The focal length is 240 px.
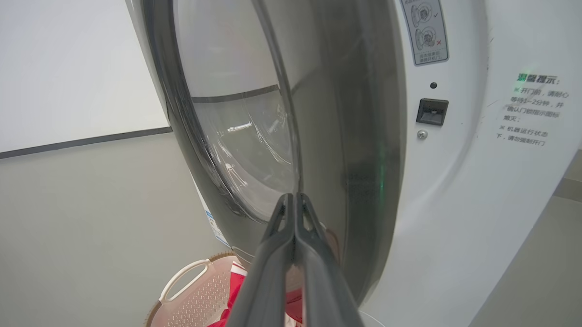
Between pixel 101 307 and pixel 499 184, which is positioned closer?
pixel 499 184

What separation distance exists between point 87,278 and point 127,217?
0.746 feet

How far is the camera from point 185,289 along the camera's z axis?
42.6cm

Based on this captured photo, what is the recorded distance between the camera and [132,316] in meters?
0.480

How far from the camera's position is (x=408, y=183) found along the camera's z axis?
0.220 meters

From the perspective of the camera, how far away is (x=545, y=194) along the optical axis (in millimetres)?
147

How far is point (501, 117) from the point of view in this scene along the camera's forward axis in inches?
5.74

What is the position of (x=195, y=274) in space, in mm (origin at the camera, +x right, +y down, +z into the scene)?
(-182, 214, 447)

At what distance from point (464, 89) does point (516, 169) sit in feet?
0.205

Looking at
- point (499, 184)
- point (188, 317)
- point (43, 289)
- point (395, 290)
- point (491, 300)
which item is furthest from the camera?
point (43, 289)

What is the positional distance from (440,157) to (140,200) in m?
0.931

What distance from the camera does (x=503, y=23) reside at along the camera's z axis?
12.8cm

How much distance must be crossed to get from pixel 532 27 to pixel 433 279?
216 millimetres

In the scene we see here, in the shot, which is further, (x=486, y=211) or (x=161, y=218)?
(x=161, y=218)

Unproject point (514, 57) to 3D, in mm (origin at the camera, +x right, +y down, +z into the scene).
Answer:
(128, -61, 131)

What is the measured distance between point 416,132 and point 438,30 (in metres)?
0.076

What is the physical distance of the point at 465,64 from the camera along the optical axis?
15.2 centimetres

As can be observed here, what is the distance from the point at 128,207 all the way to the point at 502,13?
991 millimetres

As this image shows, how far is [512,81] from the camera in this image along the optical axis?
0.445ft

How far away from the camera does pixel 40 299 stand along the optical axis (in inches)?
20.25

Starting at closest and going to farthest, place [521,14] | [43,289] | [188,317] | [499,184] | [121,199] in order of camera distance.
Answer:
[521,14] → [499,184] → [188,317] → [43,289] → [121,199]

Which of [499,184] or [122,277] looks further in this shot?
[122,277]

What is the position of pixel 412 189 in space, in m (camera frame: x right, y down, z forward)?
(0.112, 0.024, 0.219)
